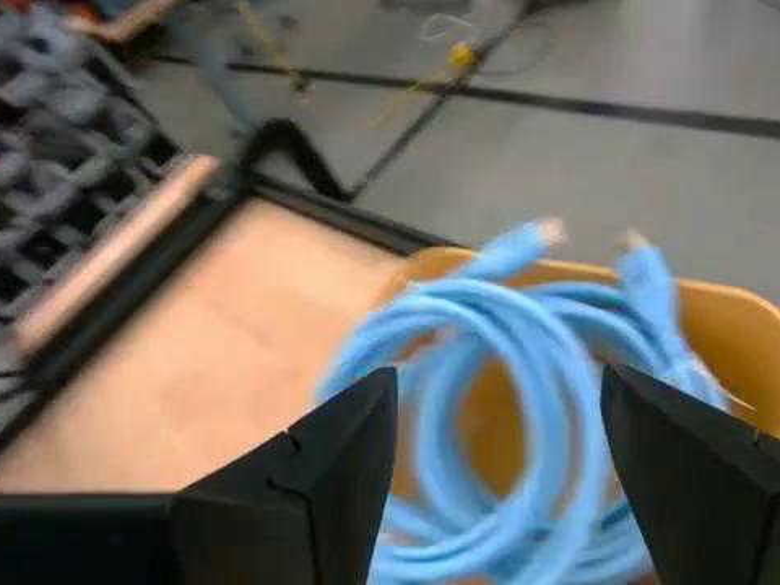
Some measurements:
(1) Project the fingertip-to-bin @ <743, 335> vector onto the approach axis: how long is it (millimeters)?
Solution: 98
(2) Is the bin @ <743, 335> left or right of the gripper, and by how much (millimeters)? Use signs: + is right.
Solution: 110
